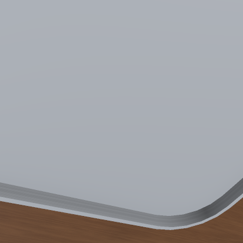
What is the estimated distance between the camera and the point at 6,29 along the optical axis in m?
0.132

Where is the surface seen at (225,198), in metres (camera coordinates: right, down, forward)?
(0.081, 0.059, 0.235)

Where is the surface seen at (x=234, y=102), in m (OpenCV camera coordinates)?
(0.066, -0.011, 0.176)

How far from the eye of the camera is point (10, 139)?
0.171m

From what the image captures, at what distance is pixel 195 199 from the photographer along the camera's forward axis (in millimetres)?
236

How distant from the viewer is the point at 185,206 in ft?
0.787

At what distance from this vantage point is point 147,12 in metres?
0.135

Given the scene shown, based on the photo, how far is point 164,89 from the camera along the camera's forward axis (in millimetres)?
163

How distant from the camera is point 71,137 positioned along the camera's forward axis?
0.577 feet

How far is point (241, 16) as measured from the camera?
0.142m

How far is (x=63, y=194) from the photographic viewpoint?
0.682 feet
